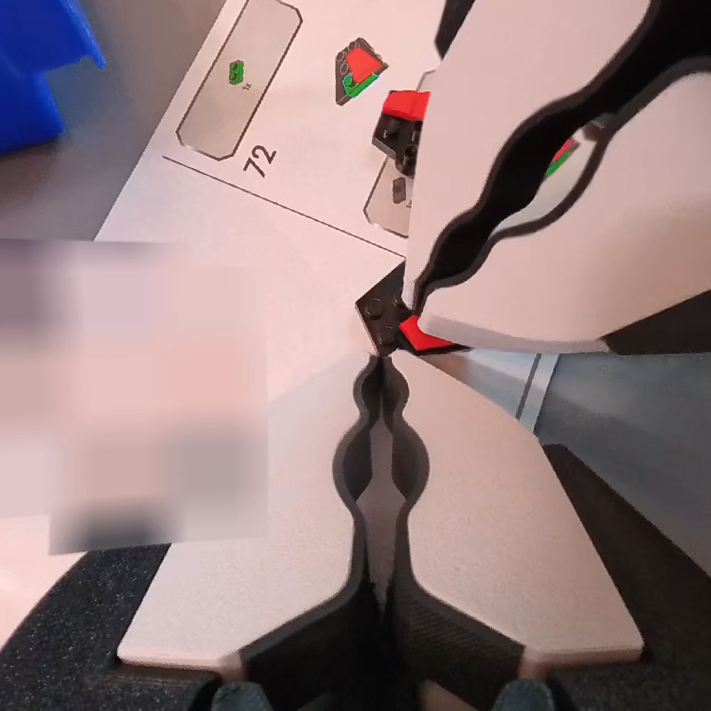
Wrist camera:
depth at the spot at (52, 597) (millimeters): 71
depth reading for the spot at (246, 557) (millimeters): 75
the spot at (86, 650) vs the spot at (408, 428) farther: spot at (408, 428)
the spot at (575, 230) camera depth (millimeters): 88
